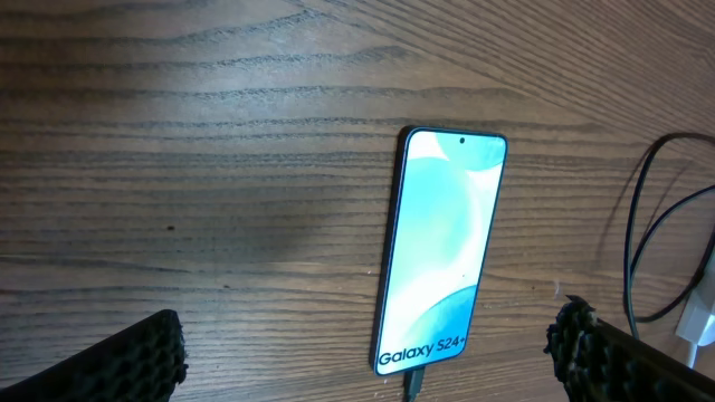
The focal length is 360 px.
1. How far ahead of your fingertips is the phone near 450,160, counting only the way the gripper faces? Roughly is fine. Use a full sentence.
The fingertips would draw level with the phone near 450,160 after a forward move of 12 centimeters.
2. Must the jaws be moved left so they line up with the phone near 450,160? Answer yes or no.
No
